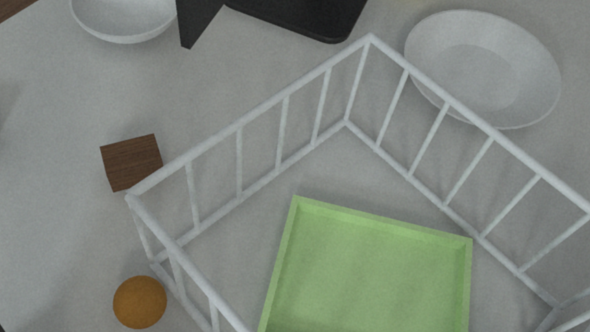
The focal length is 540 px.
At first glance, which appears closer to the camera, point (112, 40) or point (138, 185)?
point (138, 185)

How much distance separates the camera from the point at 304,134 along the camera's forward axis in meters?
0.567

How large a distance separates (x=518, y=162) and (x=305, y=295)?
0.278 meters

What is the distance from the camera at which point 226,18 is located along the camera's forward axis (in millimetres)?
647

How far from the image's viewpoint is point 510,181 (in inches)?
22.02

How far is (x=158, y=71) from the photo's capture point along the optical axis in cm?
59.3

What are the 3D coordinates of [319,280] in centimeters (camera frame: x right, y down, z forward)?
(2.2, 10.2, 48.0)

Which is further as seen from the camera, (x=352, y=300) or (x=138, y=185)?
(x=352, y=300)

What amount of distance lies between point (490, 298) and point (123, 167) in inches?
13.99

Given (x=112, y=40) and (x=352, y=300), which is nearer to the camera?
(x=352, y=300)

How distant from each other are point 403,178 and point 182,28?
0.271 metres

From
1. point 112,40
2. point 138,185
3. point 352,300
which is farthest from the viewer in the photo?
point 112,40

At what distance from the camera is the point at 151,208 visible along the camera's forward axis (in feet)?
1.655

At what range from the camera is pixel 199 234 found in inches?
19.51

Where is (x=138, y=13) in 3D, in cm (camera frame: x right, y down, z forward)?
(-18.5, -18.0, 63.2)

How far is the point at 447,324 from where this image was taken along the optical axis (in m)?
0.469

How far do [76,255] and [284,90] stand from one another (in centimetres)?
23.8

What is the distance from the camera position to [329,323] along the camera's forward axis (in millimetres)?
460

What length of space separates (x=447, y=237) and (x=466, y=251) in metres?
0.021

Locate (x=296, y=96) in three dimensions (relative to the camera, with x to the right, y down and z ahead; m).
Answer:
(0.001, -0.077, 0.593)

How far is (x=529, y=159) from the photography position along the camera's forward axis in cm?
41.0

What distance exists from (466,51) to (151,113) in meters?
0.378

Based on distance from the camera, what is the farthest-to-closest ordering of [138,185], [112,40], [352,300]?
[112,40] > [352,300] > [138,185]
